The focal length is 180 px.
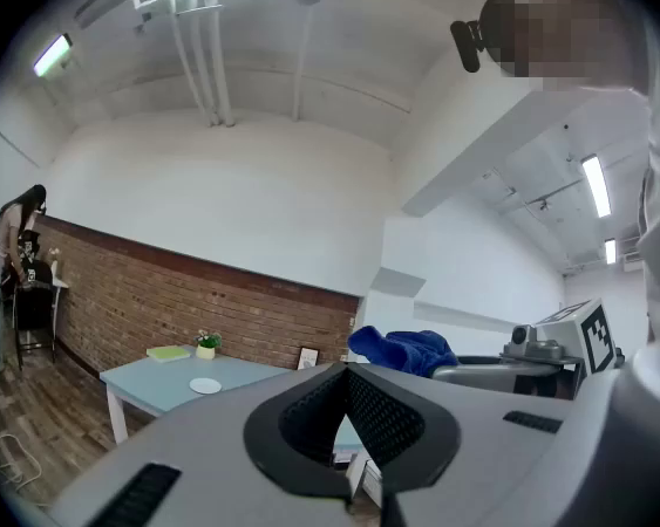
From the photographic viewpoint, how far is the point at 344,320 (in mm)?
1387

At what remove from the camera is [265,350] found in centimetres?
121.7

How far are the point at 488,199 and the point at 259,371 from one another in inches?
129.96

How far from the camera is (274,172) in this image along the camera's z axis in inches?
56.56

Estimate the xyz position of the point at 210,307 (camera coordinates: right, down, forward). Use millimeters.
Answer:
(-928, 325, 1216)

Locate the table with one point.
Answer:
(156,378)

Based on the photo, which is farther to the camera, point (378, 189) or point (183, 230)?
point (378, 189)

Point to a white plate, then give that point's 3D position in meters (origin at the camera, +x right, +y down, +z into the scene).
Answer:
(206,385), at (-0.619, 0.587, 0.666)

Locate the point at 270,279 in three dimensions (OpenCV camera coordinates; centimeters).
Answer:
(-46.9, 12.1, 135.8)

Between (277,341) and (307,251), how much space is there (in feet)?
2.380

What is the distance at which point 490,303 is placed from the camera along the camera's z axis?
1575 mm

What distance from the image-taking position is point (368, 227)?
1466 millimetres

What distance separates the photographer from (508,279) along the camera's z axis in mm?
1746

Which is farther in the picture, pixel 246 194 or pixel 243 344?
pixel 246 194

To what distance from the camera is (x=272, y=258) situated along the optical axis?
1.261 meters

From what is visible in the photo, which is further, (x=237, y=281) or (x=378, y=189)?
(x=378, y=189)

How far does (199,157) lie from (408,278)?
83.08 inches

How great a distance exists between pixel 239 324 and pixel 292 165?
4.609 ft

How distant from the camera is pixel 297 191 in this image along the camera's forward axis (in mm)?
1429
